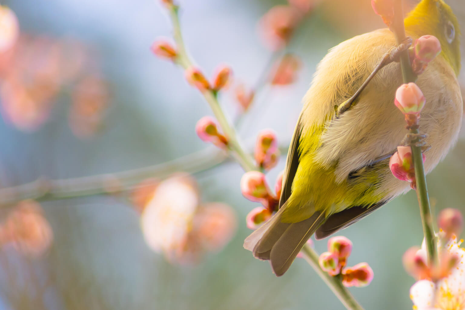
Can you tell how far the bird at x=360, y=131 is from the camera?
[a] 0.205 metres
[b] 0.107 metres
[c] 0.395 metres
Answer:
[a] 0.205 metres
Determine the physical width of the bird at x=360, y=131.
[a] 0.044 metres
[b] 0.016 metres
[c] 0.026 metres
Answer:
[a] 0.044 metres
